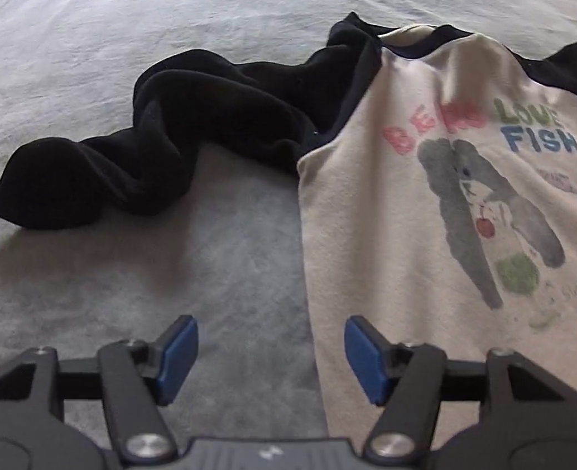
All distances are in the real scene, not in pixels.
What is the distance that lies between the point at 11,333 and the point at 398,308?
23.4cm

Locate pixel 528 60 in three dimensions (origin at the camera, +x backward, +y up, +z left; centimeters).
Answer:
(-36.1, 18.2, -25.7)

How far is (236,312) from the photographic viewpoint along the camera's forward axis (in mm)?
225

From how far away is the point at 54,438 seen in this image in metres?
0.057

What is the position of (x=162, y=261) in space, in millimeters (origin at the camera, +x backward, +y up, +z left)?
(-243, -16, 75)

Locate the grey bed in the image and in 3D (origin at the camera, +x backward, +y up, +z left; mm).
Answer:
(107, 17), at (-434, 271, 222)

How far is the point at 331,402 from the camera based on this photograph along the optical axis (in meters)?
0.198

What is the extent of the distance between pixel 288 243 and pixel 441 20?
35.3cm

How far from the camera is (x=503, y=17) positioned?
43.7 centimetres

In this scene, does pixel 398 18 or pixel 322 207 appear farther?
pixel 398 18

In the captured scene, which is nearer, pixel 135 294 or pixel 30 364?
pixel 30 364

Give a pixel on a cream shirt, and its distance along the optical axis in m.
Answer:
[488,235], 0.251 m

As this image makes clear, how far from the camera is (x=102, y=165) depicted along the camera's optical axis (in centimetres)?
24.9

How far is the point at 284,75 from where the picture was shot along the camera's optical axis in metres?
0.312

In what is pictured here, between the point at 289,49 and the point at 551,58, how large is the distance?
282 mm

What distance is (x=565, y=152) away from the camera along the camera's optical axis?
29.1 cm

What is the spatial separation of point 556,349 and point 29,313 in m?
0.322

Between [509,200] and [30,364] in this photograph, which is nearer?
[30,364]

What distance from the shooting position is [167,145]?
9.46 inches
